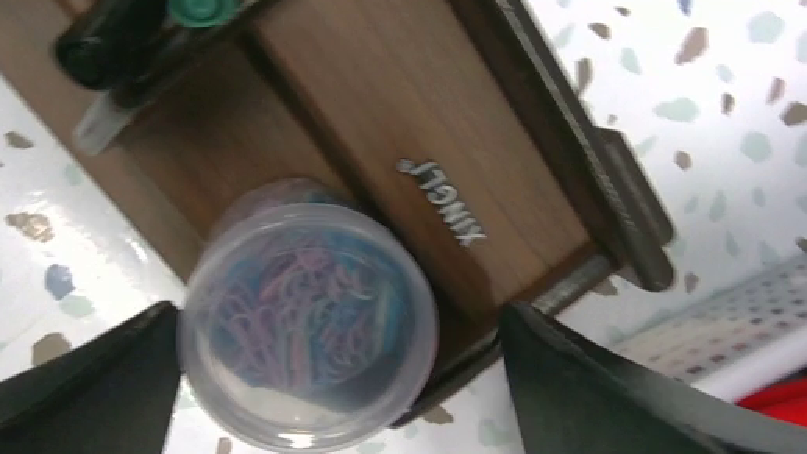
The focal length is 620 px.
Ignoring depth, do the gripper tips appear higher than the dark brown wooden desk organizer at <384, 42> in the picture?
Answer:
No.
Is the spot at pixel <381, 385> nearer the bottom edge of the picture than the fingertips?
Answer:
Yes.
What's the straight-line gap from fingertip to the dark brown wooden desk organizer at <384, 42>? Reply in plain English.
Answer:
Straight-line range from the fingertips to the dark brown wooden desk organizer at <384, 42>: 6.3 cm.
